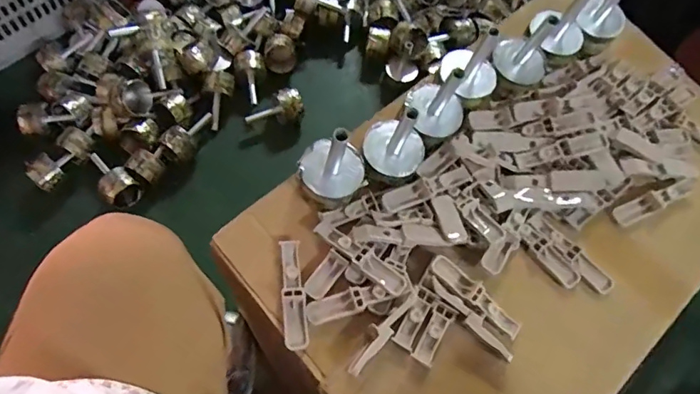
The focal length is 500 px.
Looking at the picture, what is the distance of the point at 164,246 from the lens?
38.1 cm

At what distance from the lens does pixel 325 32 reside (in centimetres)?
101.6

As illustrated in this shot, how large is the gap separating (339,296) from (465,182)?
177 mm

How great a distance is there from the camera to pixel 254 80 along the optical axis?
96.3cm

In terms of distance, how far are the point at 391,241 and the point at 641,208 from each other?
0.277 meters

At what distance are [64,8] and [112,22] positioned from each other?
0.666ft

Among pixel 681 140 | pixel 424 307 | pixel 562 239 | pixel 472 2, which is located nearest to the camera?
pixel 424 307

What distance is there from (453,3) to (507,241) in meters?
0.688

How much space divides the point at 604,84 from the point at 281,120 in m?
0.560

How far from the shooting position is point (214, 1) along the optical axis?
1046 millimetres

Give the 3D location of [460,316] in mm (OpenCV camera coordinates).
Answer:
(101, 110, 458)

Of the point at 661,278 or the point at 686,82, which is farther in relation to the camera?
the point at 686,82

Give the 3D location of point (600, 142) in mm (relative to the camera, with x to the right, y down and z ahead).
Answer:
(269, -59, 552)

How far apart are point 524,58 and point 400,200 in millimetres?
216

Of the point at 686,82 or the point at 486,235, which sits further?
the point at 686,82

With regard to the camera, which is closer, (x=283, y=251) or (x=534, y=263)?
(x=283, y=251)

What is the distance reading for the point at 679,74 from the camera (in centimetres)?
62.7

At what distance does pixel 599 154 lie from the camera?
0.542m

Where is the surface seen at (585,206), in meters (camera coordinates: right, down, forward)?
(0.247, 0.011, 0.537)

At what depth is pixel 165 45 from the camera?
90.5cm

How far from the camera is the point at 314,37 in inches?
39.75

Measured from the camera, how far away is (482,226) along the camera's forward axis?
0.502m

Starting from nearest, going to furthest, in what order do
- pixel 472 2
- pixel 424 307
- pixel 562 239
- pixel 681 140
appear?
1. pixel 424 307
2. pixel 562 239
3. pixel 681 140
4. pixel 472 2
